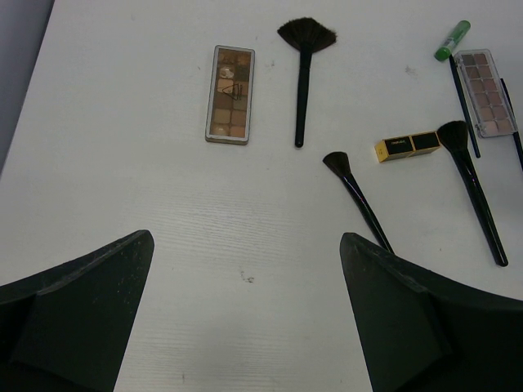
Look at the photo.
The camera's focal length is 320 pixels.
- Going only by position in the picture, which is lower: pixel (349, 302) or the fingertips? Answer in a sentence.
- Pixel (349, 302) is lower in the picture.
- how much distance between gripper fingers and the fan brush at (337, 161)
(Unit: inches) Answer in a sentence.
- The distance separating the fan brush at (337, 161) from the fingertips is 10.3 in.
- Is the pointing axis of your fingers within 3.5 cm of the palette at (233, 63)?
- no
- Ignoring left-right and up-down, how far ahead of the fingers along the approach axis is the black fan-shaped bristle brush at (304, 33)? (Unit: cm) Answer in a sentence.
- The along-axis distance from the fingertips to the black fan-shaped bristle brush at (304, 33) works out to 36.0 cm.
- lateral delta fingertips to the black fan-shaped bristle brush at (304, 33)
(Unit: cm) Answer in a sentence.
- Laterally, the black fan-shaped bristle brush at (304, 33) lies away from the gripper tips by 6.7 cm to the right.
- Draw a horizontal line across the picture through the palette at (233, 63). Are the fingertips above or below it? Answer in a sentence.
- The fingertips appear below the palette at (233, 63) in the picture.
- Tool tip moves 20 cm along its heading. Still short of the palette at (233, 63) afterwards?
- yes
